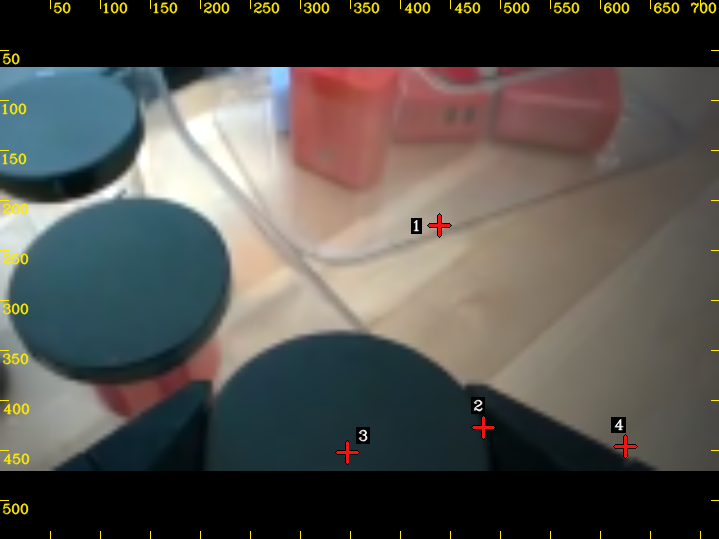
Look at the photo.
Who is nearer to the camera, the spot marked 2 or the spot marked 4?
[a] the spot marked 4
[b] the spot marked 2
[b] the spot marked 2

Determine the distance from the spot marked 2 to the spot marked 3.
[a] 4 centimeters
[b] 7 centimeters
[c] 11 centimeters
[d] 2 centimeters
[d] 2 centimeters

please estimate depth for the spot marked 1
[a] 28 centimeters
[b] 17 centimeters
[a] 28 centimeters

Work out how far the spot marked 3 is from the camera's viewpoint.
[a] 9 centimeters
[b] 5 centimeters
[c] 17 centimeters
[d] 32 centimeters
[a] 9 centimeters

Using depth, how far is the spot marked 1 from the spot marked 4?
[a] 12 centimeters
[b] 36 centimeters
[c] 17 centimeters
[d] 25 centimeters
[a] 12 centimeters

